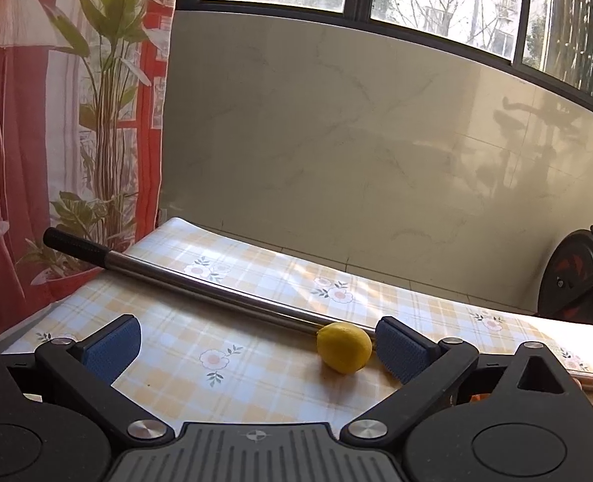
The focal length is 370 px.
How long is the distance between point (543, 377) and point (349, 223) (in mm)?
1517

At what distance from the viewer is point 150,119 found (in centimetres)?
92.0

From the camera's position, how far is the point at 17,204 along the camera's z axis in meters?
0.62

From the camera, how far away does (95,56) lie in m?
0.68

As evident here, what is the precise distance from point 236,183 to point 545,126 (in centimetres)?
137.8

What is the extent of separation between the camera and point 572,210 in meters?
1.31

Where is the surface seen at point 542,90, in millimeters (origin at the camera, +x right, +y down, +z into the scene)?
(1015, -589, 1179)

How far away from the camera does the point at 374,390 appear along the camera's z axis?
0.39 metres

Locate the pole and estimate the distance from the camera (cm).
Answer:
[214,293], 44.9 cm

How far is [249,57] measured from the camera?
1415mm

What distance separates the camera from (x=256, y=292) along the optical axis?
51.3 cm

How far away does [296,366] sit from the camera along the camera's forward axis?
1.313 feet

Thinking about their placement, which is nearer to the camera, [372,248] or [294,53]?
[294,53]

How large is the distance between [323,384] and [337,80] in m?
1.27

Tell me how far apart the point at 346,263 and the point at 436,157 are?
1.981 feet

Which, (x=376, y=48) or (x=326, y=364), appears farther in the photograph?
(x=376, y=48)

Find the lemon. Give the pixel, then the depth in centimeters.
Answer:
(344, 346), 37.3 centimeters

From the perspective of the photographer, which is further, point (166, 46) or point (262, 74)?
point (262, 74)

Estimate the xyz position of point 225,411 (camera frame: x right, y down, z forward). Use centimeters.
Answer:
(-6.4, 16.3, 32.5)
